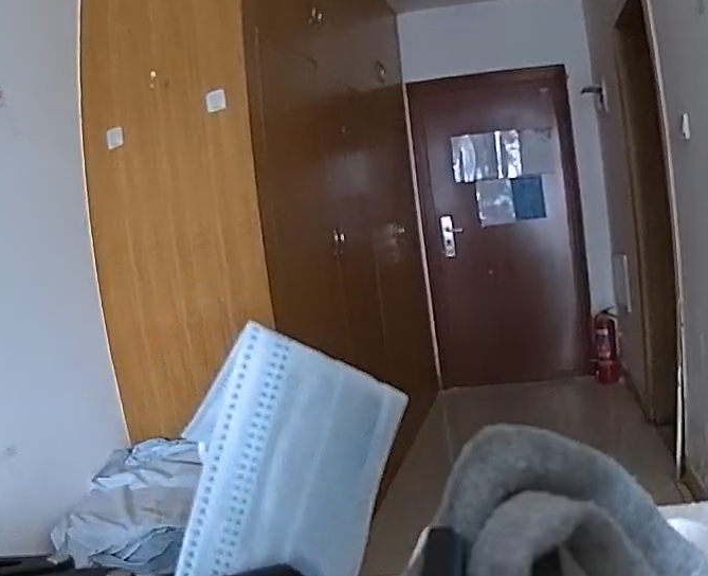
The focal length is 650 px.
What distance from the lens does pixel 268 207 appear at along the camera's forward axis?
181.3cm

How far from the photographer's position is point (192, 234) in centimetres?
179.0

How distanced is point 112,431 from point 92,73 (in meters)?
1.079

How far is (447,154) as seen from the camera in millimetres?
4024

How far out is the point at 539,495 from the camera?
0.357 feet

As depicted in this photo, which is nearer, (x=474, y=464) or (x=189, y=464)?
(x=474, y=464)

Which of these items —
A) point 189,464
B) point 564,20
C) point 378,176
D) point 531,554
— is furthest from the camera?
point 564,20

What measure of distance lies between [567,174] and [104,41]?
2923 mm

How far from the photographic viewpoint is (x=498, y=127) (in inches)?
154.54

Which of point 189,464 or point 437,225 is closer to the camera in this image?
point 189,464

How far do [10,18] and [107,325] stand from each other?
3.169ft

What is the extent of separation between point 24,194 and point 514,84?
311.2 centimetres

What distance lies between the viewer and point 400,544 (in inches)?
84.62

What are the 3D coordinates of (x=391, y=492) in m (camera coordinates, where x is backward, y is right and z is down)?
(-2.604, 0.141, 0.846)

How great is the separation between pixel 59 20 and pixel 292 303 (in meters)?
1.166

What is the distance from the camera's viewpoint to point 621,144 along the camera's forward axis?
2.920 meters

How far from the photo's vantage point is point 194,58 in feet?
5.710

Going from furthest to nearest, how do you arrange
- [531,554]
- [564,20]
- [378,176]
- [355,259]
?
[564,20], [378,176], [355,259], [531,554]

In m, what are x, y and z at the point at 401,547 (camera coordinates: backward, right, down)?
(-2.112, 0.145, 0.891)

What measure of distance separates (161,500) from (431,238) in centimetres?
288.3

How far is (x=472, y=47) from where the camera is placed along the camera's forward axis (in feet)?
12.840

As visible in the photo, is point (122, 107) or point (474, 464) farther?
point (122, 107)

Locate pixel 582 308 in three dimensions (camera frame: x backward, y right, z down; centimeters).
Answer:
(-390.5, 142.9, 11.5)
